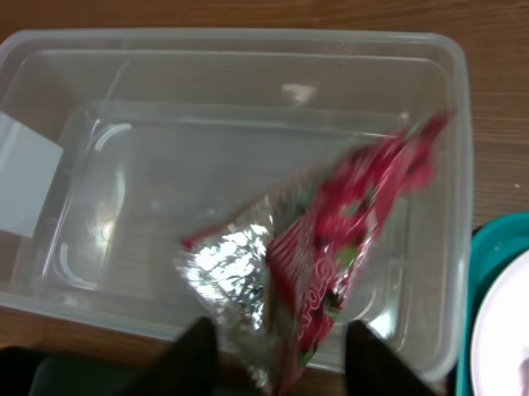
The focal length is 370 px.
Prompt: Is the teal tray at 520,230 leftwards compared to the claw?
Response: No.

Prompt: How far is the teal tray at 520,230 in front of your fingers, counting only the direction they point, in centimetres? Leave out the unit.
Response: 15.2

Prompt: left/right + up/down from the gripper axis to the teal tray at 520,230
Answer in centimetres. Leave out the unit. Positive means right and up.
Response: (16.7, -5.7)

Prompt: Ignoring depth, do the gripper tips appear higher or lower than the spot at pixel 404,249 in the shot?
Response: Lower.

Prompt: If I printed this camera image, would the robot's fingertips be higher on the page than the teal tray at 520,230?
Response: No.

